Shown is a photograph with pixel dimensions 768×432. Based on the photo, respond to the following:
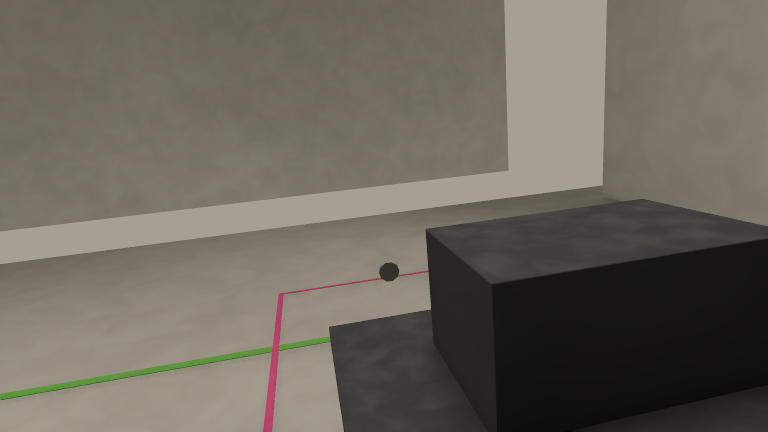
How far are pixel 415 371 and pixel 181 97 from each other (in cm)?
596.0

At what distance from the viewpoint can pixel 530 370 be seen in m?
0.432

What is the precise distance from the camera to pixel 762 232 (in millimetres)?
473

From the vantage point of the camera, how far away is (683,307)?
452 mm

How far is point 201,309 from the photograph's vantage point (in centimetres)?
252.7

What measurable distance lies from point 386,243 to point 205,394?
6.507ft

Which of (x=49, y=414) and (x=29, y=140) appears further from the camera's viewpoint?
(x=29, y=140)

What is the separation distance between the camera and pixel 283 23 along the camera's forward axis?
223.52 inches

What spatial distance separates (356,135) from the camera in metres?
6.153

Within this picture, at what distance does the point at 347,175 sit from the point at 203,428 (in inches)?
193.54

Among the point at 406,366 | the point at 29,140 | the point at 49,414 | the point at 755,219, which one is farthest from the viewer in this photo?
the point at 29,140

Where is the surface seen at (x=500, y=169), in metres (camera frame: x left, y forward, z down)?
(-1.789, 6.675, -0.714)

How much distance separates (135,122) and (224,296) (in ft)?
13.172

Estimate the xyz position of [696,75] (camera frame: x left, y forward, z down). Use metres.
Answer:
(-2.315, 3.220, -1.041)

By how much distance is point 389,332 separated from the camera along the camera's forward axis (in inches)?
27.60

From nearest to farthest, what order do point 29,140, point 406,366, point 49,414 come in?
1. point 406,366
2. point 49,414
3. point 29,140

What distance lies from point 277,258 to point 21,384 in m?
1.696

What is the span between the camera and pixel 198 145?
18.979 ft

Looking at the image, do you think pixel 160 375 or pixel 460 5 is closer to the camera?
pixel 160 375

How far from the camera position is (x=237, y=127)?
583.1 centimetres

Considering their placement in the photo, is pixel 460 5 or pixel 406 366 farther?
pixel 460 5

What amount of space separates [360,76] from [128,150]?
319.7 cm

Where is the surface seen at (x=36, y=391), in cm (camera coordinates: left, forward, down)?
(146.0, 182.7, 73.7)
